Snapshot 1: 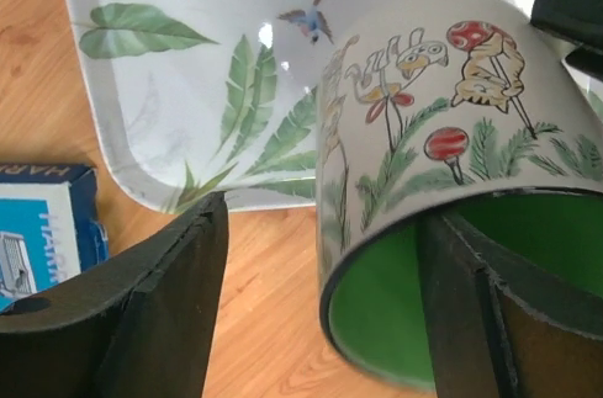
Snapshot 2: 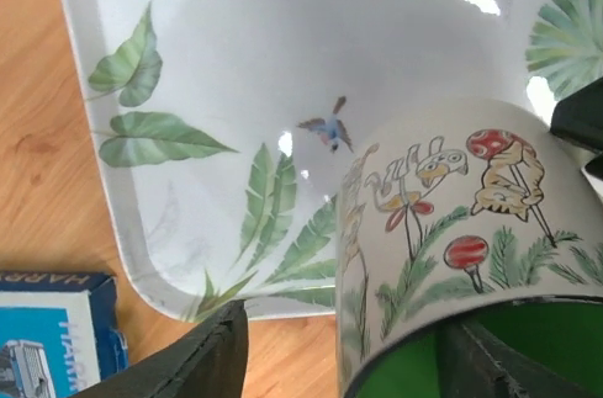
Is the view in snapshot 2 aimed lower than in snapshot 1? no
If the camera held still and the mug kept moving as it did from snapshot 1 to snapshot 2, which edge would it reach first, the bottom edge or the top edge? the bottom edge
